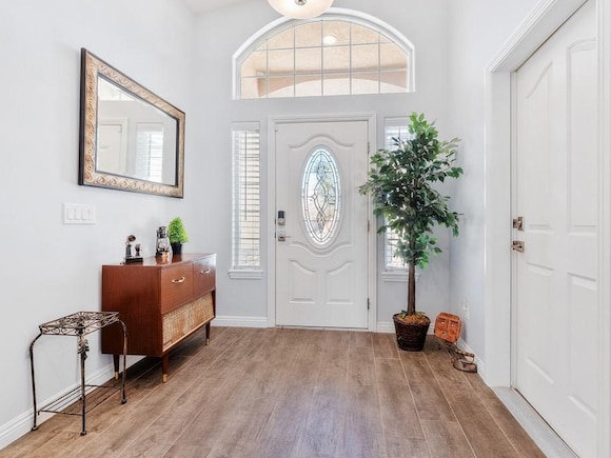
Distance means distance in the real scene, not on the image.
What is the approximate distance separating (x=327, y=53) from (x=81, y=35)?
221 cm

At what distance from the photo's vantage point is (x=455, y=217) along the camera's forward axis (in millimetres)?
2690

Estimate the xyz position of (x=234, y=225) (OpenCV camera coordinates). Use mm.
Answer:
(-735, -29, 3521)

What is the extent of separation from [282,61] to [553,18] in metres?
2.57

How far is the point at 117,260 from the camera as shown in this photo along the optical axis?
7.88 ft

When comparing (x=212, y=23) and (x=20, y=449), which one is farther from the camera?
(x=212, y=23)

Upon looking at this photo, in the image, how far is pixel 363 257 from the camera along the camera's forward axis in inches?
130

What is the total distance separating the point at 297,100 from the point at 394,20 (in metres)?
1.22

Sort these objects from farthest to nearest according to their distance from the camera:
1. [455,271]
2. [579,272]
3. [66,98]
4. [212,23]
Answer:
[212,23] → [455,271] → [66,98] → [579,272]

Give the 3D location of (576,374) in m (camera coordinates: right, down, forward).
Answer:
(1.24, 0.67, 1.50)

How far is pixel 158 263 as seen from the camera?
2.32m

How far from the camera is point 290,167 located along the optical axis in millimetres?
3422

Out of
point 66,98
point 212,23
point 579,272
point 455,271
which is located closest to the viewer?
point 579,272

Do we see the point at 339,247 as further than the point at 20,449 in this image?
Yes

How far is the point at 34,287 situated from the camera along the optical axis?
1773mm

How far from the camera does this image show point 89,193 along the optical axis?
2146 millimetres

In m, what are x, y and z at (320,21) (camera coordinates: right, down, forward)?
(0.16, -2.15, 3.54)

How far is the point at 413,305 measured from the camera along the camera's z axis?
9.52 ft

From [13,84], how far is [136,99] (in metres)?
0.97

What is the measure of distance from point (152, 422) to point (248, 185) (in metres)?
2.28

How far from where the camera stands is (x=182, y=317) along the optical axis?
2.46 m

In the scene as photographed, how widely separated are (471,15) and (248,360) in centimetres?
316

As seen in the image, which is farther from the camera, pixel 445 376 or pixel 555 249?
pixel 445 376
